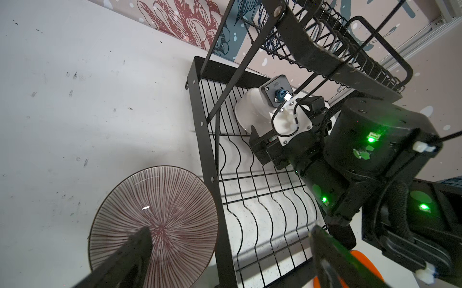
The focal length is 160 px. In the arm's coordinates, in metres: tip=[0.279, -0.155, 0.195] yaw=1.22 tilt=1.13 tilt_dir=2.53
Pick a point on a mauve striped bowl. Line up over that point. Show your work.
Mauve striped bowl: pixel (162, 199)
Spot straight below the gripper: (175, 246)
Gap right in the image ≈ -0.024 m
Gap up in the image ≈ 0.046 m
Image right, in the arm's axes = (cos(yaw), sin(yaw)) = (cos(1.22), sin(1.22)) = (0.344, 0.939)
Image up, in the arm's axes = (-sin(yaw), cos(yaw)) = (-0.939, 0.344)
Move = gap right × image right + gap up × image up = -0.024 × (0.344, 0.939) + 0.046 × (-0.939, 0.344) = (-0.051, -0.007) m
Target = tip + move = (0.279, -0.155) + (-0.051, -0.007) = (0.228, -0.162) m
Distance to move = √((-0.051)² + (-0.007)²) = 0.051 m
Lined up to begin with (within 0.02 m)? 0.051 ≥ 0.02, so no
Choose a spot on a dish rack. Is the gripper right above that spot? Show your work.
Dish rack: pixel (268, 211)
Spot straight below the gripper: (175, 246)
Gap right in the image ≈ 0.176 m
Gap up in the image ≈ 0.058 m
Image right, in the arm's axes = (cos(yaw), sin(yaw)) = (cos(1.22), sin(1.22)) = (0.344, 0.939)
Image up, in the arm's axes = (-sin(yaw), cos(yaw)) = (-0.939, 0.344)
Move = gap right × image right + gap up × image up = 0.176 × (0.344, 0.939) + 0.058 × (-0.939, 0.344) = (0.006, 0.185) m
Target = tip + move = (0.279, -0.155) + (0.006, 0.185) = (0.285, 0.030) m
Distance to move = √(0.006² + 0.185²) = 0.185 m
Lined up (within 0.02 m)? 0.185 ≥ 0.02, so no
